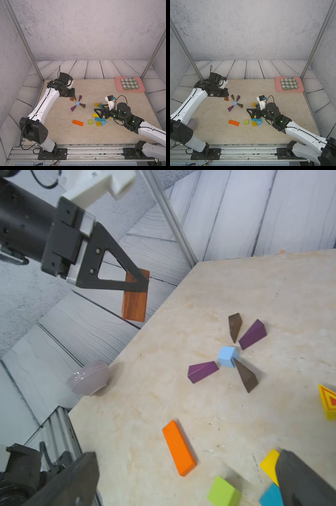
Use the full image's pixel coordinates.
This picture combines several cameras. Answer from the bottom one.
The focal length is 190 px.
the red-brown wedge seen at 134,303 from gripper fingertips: 0.178 m
